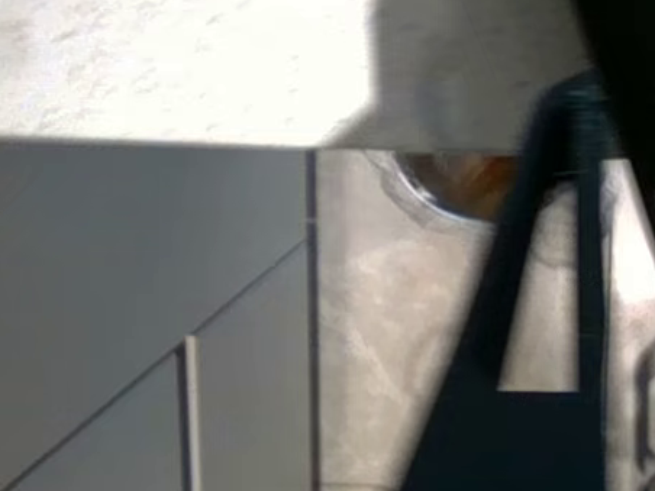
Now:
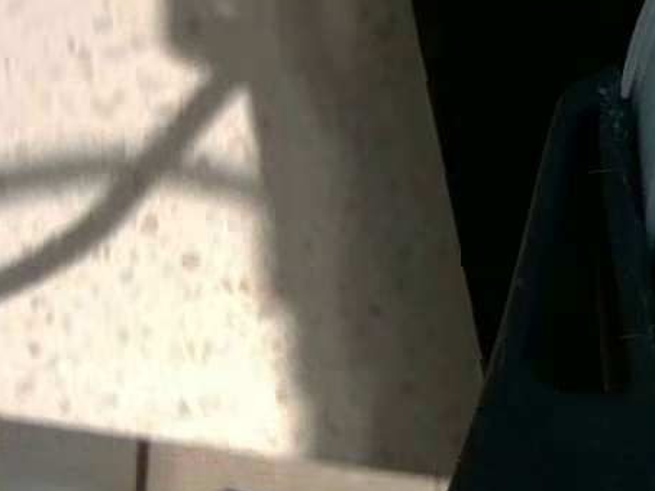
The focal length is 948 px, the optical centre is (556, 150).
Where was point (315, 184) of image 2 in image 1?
out of view
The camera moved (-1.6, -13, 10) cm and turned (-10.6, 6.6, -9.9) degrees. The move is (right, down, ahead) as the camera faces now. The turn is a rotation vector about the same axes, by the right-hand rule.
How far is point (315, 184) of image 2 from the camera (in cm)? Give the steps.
Same point in image 1: out of view, so can't triangulate
Depth by eye ≈ 19.6 cm
